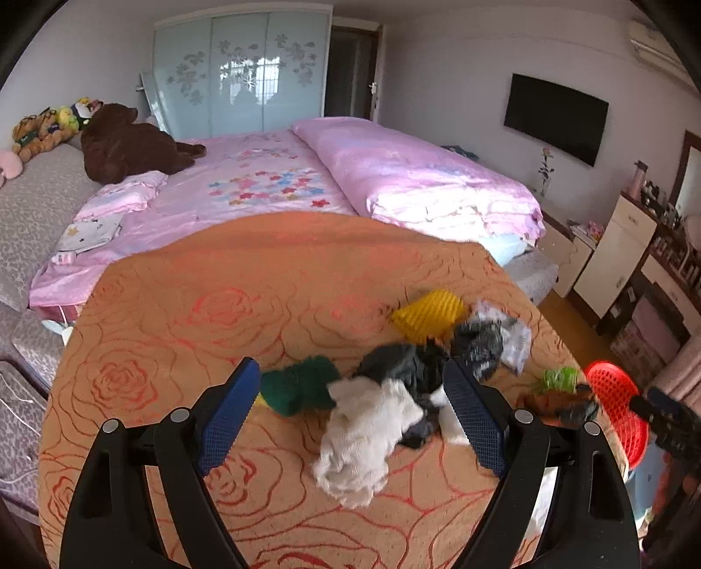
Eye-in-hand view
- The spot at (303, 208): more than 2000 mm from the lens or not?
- No.
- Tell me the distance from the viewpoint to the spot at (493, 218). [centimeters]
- 80.0 cm.
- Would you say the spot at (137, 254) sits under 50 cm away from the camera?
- Yes.
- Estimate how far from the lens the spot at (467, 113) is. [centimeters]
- 206.8 cm.
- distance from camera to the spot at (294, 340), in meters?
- 0.236 m.
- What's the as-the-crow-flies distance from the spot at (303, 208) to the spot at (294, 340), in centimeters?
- 59.0 cm.
